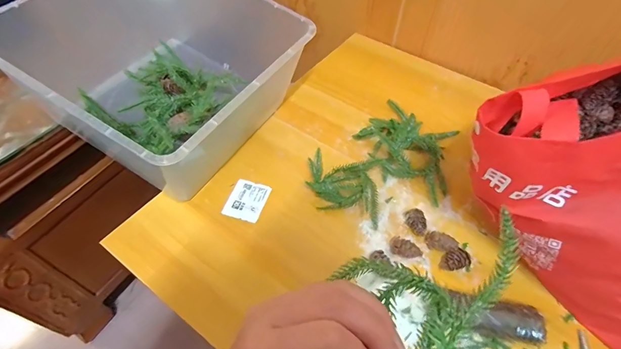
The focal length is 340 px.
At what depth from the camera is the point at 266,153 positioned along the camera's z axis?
0.512 m

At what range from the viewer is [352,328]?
0.158 metres

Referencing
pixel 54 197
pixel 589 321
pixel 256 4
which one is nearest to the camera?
pixel 589 321

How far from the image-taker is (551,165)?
0.899 ft

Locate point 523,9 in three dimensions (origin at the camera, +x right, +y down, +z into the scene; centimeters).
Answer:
(33.7, -26.0, 54.4)

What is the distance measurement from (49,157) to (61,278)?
29.1cm

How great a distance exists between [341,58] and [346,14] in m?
0.105

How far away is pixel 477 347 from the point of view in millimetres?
357

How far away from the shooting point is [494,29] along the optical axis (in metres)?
0.579

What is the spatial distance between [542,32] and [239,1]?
0.607 metres

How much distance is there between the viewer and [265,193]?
471 millimetres

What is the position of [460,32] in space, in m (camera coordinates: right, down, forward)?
(0.265, -0.251, 0.607)

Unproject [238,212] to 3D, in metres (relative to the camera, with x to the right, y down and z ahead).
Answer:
(-0.095, 0.050, 0.453)

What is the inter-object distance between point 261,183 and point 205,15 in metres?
0.499

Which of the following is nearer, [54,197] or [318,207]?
[318,207]

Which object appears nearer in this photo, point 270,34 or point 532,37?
point 532,37

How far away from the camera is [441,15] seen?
60.5cm

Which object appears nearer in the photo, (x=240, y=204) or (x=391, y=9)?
(x=240, y=204)

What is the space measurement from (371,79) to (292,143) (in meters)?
0.243

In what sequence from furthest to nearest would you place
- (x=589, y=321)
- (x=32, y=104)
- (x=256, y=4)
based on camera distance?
(x=256, y=4) > (x=32, y=104) > (x=589, y=321)

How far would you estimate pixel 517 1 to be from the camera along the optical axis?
54.1 centimetres

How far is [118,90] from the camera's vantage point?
54.3cm

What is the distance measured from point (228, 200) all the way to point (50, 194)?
13.88 inches
